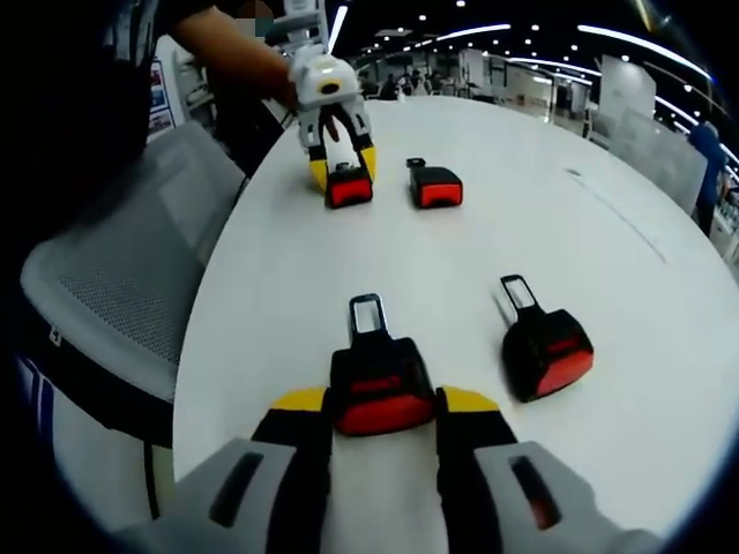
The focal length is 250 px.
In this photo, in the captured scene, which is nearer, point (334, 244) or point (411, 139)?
point (334, 244)

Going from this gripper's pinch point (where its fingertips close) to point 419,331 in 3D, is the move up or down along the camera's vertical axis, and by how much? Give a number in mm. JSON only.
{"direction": "up", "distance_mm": 30}

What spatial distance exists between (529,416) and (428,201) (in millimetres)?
211

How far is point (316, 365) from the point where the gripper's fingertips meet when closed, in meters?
0.049

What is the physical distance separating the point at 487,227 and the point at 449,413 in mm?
193

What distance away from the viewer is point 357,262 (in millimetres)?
205

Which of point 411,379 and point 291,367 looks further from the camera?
point 291,367

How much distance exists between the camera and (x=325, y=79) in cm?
20.1

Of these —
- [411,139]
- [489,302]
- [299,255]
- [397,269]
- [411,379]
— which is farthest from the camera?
[411,139]

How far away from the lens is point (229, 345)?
0.527 ft

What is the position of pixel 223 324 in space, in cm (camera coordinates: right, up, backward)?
(-13.1, -3.5, -17.5)

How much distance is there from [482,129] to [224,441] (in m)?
0.753

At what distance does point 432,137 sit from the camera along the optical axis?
45.6 centimetres

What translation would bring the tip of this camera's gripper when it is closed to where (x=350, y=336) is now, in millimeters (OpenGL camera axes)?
(-22, 26, -34)

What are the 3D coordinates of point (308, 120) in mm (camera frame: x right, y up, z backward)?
(-90, 213, -259)

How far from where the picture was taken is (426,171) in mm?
255

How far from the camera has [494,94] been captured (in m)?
3.972

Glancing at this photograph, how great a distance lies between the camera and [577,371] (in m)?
0.095

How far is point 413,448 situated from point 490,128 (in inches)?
28.81

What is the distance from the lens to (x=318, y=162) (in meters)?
0.274

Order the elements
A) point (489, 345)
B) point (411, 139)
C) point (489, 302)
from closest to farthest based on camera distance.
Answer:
point (489, 345) < point (489, 302) < point (411, 139)

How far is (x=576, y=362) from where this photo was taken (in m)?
0.094

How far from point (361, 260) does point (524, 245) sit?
15.4 centimetres

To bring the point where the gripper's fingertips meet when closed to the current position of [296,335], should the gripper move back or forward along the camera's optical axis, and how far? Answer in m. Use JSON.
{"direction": "forward", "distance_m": 0.037}

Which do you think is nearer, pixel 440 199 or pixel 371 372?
pixel 371 372

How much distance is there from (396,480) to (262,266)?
210 mm

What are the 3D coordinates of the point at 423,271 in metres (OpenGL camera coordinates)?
(0.036, 0.009, -0.191)
